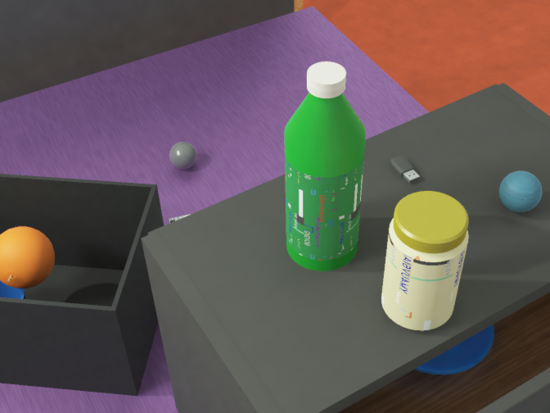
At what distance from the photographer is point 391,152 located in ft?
2.781

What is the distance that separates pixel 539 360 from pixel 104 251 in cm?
59.1

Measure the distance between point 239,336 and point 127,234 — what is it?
43.6cm

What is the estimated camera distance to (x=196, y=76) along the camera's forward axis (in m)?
1.464

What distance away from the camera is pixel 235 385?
26.11 inches

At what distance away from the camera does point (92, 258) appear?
1125 millimetres

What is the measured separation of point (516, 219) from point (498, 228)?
0.022m

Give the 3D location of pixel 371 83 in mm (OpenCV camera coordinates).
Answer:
(173, -220, 1438)

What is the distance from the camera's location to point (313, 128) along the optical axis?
0.633 meters

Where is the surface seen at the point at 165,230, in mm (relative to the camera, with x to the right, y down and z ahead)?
(-105, 23, 775)

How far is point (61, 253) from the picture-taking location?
1126mm

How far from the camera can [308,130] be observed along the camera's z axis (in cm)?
63.6

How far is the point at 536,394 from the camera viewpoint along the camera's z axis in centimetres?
66.6

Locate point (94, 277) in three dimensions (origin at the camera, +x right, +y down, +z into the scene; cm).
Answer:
(-25.2, 9.9, 112.8)

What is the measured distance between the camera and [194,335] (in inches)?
28.64

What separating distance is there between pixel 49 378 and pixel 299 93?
0.675 metres
